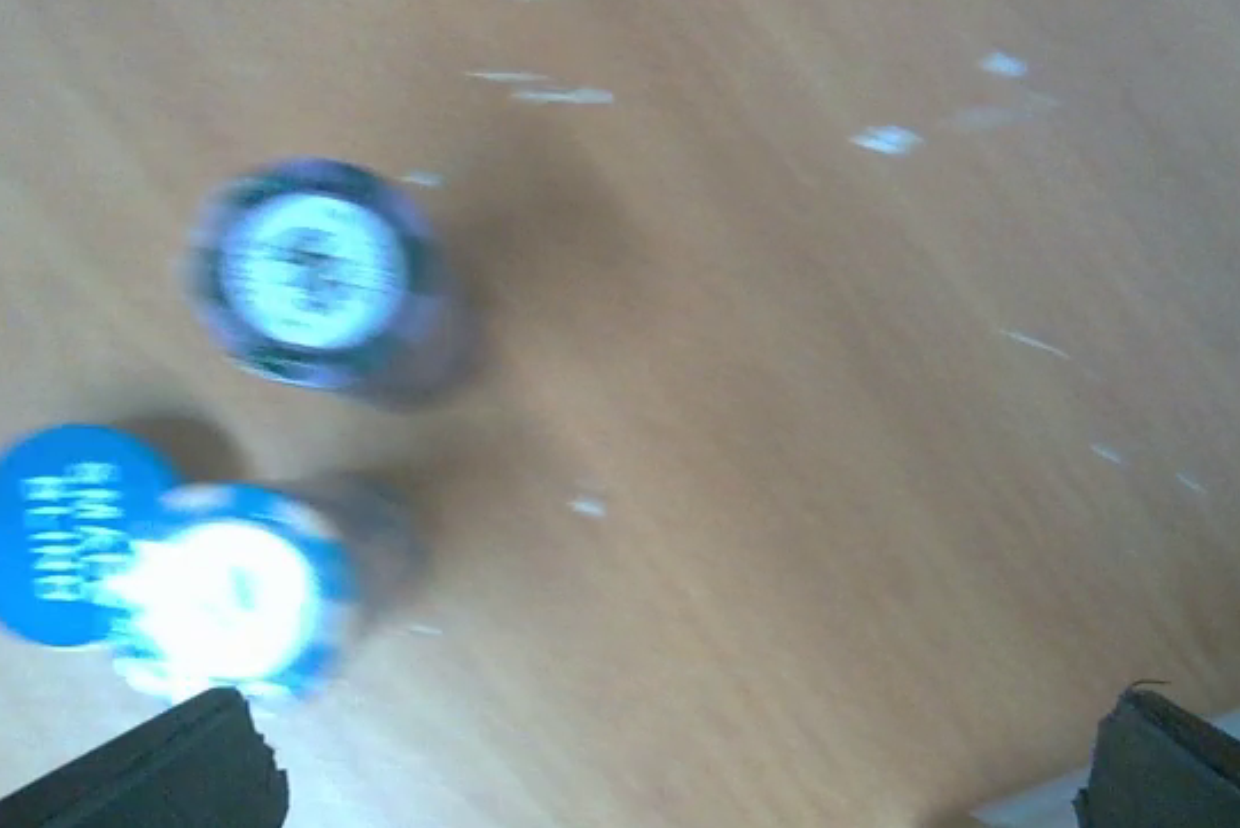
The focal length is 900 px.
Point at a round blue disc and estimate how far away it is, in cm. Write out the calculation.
Pixel: (53, 510)
Endpoints: (7, 628), (99, 428)
Span in pixels = sqrt((99 - 7)**2 + (628 - 428)**2) = 220 px
Actual span ~ 4.6 cm
Depth = focal length * actual span / span in pixels = 900 * 4.6 / 220 = 18.8 cm
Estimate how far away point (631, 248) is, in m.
0.23
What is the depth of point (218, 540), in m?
0.15
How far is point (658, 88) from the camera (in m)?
0.23
